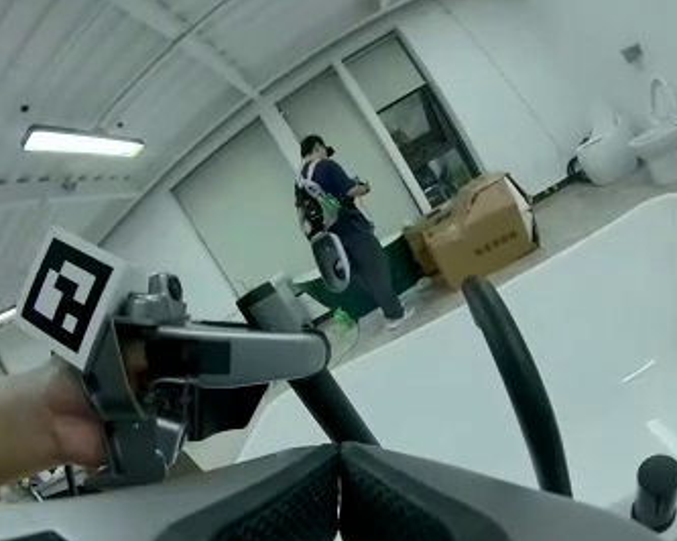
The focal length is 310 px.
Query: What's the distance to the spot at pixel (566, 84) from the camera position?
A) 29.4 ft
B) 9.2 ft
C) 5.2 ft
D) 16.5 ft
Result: B
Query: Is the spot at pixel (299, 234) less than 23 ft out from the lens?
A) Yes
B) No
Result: A
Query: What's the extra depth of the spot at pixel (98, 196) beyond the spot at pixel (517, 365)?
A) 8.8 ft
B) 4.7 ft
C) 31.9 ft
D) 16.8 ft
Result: A
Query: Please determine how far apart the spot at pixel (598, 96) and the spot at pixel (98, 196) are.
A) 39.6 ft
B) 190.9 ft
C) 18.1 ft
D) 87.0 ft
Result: C
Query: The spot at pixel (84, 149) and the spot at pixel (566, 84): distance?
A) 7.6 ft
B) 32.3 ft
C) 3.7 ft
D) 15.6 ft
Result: D
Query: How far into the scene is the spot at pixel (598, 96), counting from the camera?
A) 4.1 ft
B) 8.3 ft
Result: B
